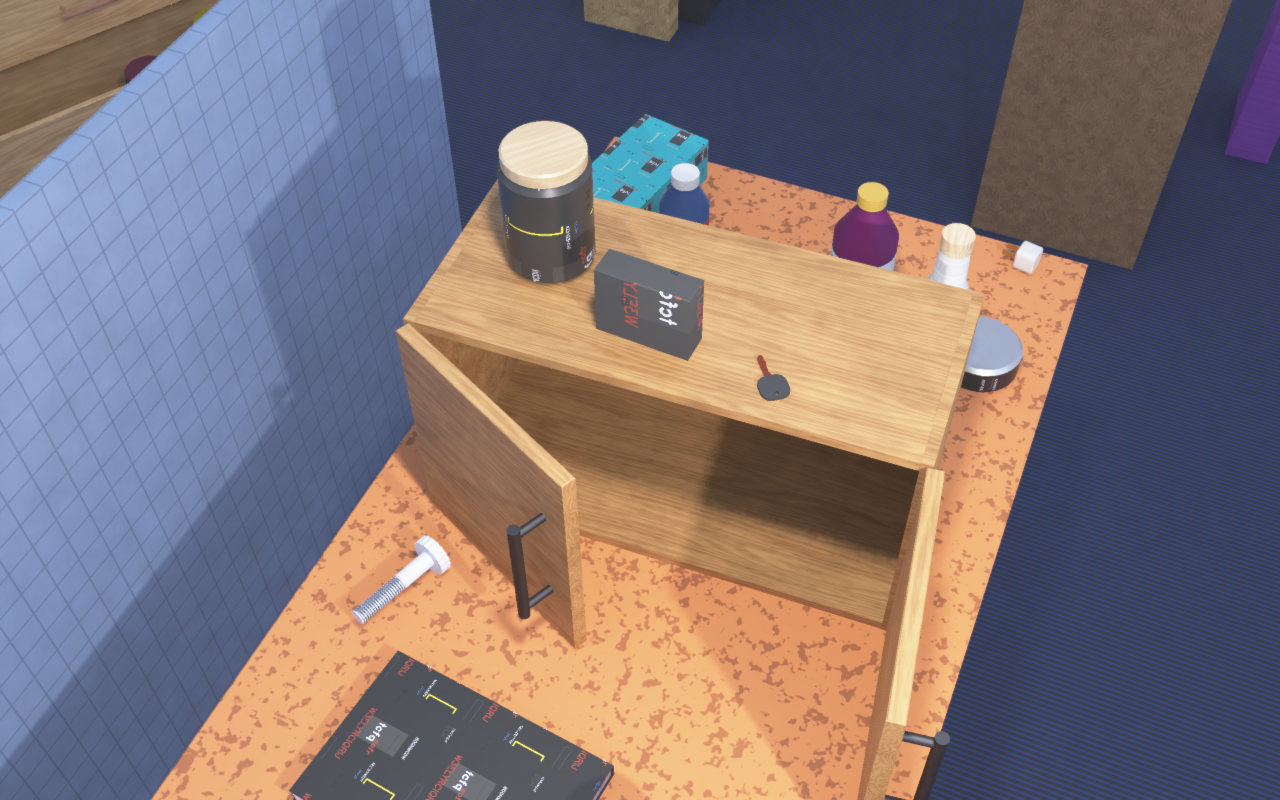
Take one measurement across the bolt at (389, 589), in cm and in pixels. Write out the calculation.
True span ≈ 9.9 cm
Endpoints: (356, 618), (441, 547)
Span in the image = sqrt((441 - 356)^2 + (618 - 547)^2) = 111 px
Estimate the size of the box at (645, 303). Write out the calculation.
True span ≈ 9.3 cm
Endpoints: (594, 286), (702, 322)
Span in the image = sqrt((702 - 594)^2 + (322 - 286)^2) = 114 px
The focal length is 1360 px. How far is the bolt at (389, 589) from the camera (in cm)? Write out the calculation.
Distance from the camera = focal length * true span / span in the image = 1360 * 9.9 / 111 = 121.3 cm
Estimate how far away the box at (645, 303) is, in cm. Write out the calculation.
Distance from the camera = focal length * true span / span in the image = 1360 * 9.3 / 114 = 110.9 cm
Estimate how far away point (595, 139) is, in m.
3.158
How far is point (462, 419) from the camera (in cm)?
114.1
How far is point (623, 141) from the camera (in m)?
1.608
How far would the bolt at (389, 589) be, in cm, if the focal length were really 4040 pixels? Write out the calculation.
Distance from the camera = focal length * true span / span in the image = 4040 * 9.9 / 111 = 360.3 cm
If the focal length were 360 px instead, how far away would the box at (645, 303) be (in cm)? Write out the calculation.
Distance from the camera = focal length * true span / span in the image = 360 * 9.3 / 114 = 29.4 cm
